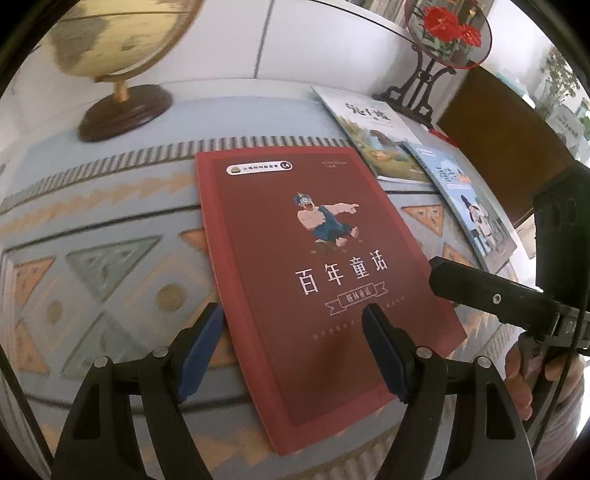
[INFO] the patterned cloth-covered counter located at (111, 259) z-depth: 4.6 in
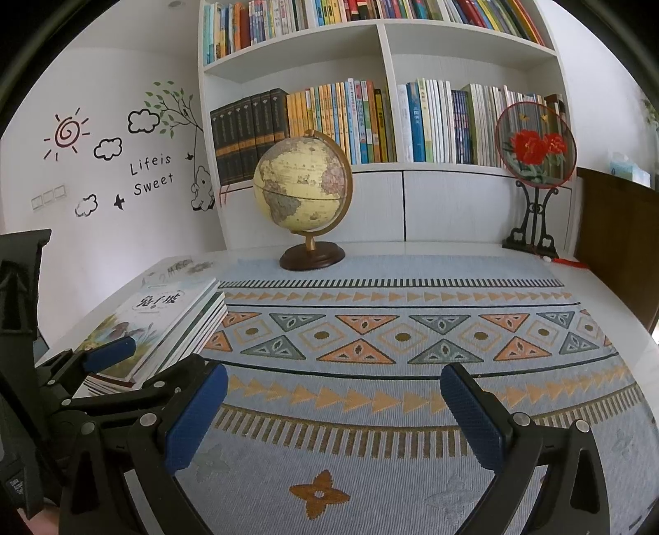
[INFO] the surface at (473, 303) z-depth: 13.2 in
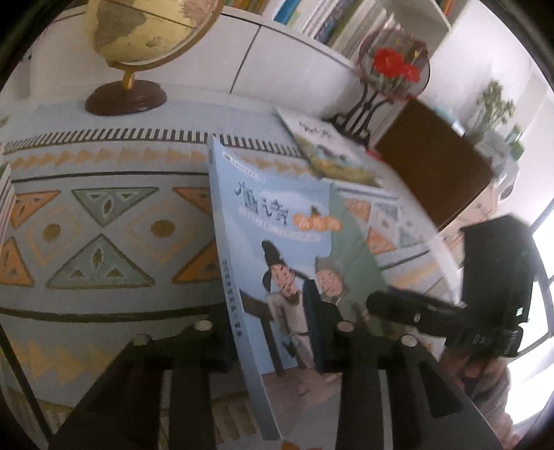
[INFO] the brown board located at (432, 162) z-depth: 18.4 in
